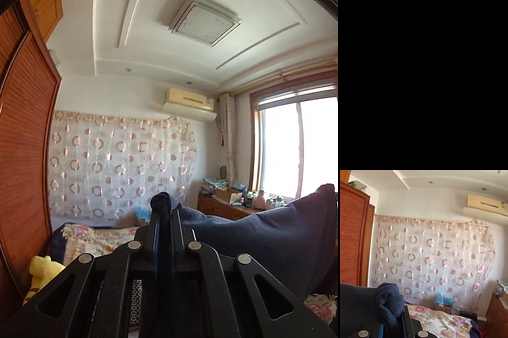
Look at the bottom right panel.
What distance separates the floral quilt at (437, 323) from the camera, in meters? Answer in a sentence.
From the viewpoint of this photo, the floral quilt at (437, 323) is 1.3 m away.
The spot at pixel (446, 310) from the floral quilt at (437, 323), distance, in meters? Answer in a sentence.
The 3D distance between the spot at pixel (446, 310) and the floral quilt at (437, 323) comes to 0.7 m.
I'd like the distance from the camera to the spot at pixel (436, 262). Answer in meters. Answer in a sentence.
The depth of the spot at pixel (436, 262) is 2.2 m.
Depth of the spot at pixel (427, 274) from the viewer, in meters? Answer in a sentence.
From the lens, the spot at pixel (427, 274) is about 2.3 m away.
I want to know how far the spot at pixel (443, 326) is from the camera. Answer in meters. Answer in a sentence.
The distance from the camera to the spot at pixel (443, 326) comes out to 1.2 m.
